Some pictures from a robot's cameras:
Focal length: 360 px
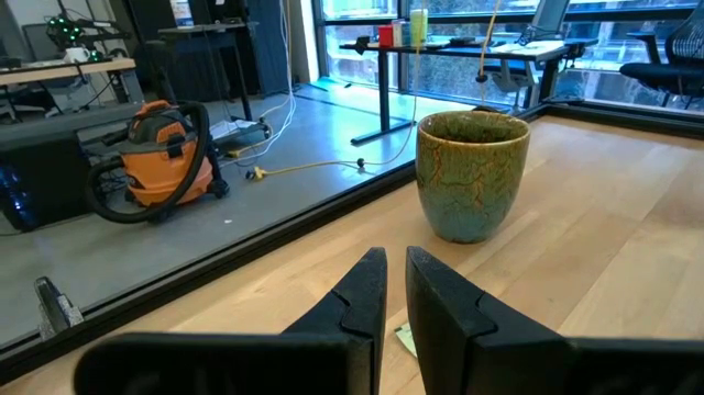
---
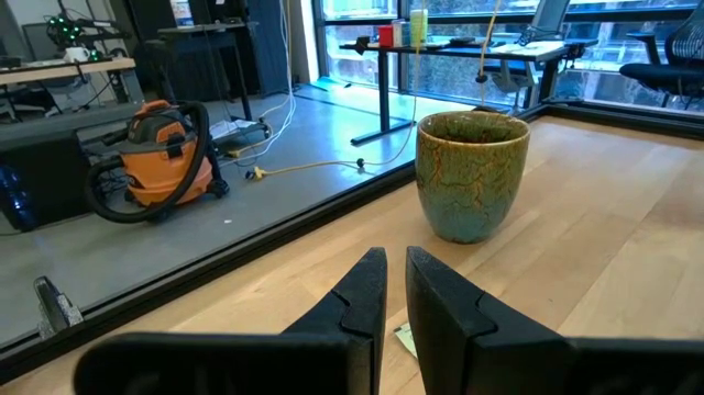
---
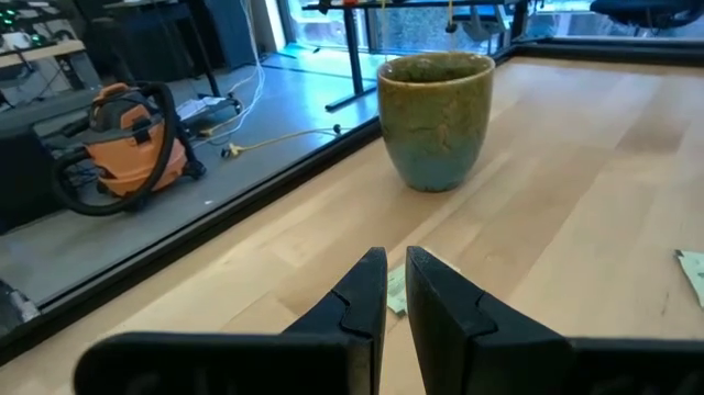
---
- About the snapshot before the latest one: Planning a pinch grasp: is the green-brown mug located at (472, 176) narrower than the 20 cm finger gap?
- yep
